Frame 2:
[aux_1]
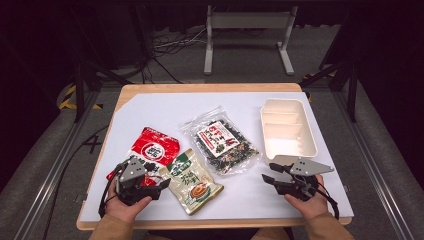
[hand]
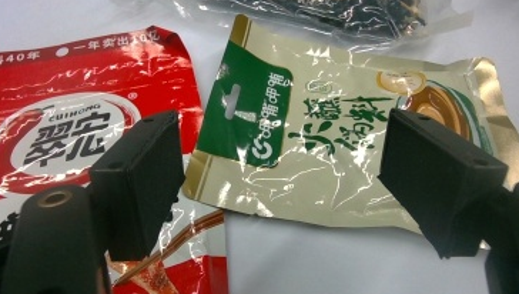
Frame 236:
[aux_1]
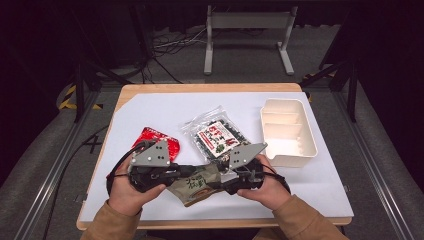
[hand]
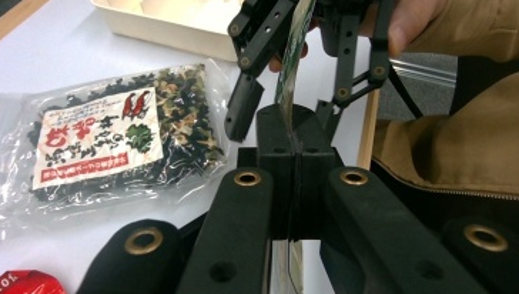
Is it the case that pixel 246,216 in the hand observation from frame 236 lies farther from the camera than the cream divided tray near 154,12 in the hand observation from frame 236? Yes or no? no
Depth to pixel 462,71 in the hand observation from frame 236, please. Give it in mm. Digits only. 432
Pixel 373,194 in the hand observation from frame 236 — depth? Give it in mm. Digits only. 71
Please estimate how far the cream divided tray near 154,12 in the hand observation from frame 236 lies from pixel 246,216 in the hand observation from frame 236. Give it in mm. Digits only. 406
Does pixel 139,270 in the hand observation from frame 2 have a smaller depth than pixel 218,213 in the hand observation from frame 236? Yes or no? no
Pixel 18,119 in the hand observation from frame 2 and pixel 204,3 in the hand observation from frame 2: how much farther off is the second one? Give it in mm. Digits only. 52
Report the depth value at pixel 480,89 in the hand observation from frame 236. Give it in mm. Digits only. 395
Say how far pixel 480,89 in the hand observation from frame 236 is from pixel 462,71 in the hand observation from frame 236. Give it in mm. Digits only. 48
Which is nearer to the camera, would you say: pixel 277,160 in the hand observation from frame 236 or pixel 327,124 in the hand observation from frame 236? pixel 277,160 in the hand observation from frame 236
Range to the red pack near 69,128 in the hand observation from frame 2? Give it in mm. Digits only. 178
